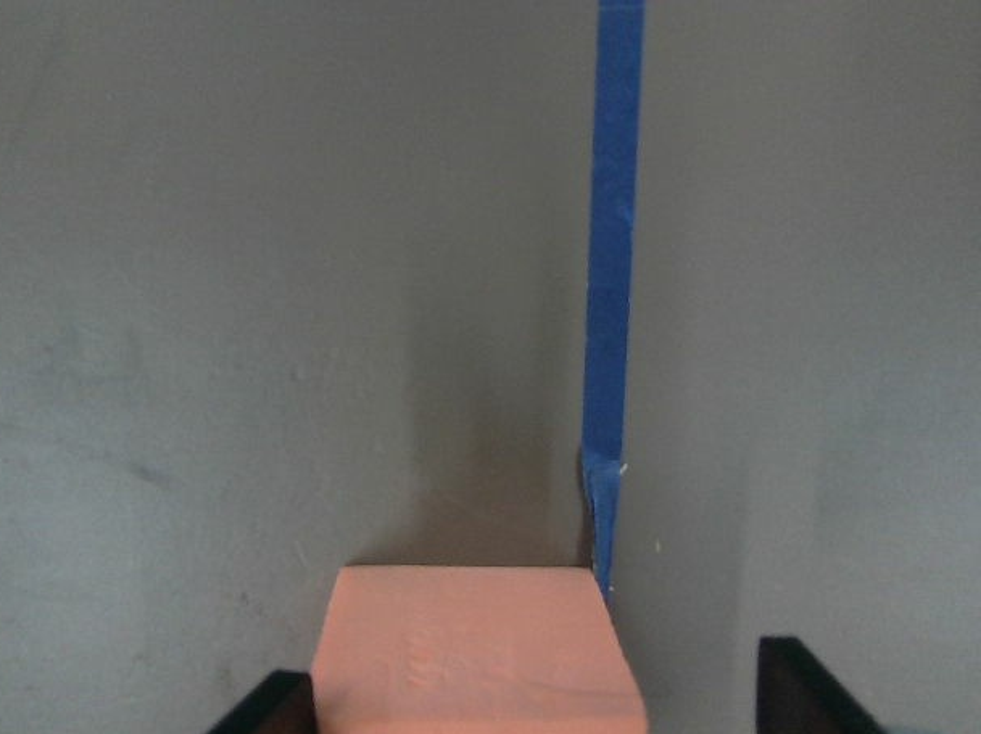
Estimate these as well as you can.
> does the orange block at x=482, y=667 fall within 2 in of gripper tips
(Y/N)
Y
